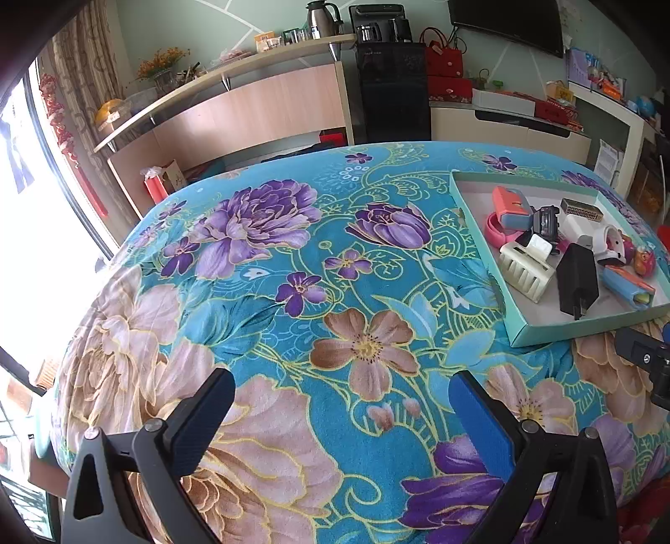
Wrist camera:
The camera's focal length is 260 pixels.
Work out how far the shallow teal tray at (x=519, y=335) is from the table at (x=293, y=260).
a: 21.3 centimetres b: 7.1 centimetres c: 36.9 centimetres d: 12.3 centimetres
a: 21.3 centimetres

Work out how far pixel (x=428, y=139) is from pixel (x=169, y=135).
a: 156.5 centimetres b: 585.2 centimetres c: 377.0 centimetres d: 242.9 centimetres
a: 156.5 centimetres

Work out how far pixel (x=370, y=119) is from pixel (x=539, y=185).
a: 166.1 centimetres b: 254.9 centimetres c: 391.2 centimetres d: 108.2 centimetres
d: 108.2 centimetres

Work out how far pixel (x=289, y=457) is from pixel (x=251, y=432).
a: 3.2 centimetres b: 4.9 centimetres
a: 3.2 centimetres

